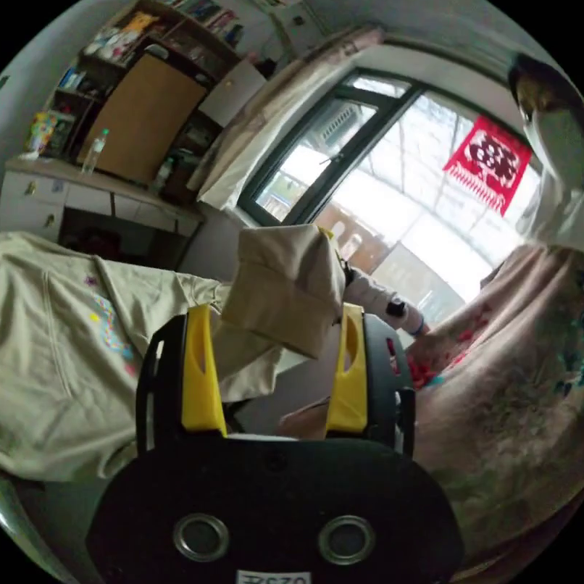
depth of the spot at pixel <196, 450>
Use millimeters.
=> 42 mm
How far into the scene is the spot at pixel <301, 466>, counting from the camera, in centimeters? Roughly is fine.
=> 4 cm
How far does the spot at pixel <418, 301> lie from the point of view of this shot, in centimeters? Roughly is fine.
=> 102 cm
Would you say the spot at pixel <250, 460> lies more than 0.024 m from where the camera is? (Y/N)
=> Y
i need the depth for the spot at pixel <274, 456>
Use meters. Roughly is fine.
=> 0.04 m
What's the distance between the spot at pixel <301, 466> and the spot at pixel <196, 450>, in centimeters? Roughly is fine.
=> 3 cm
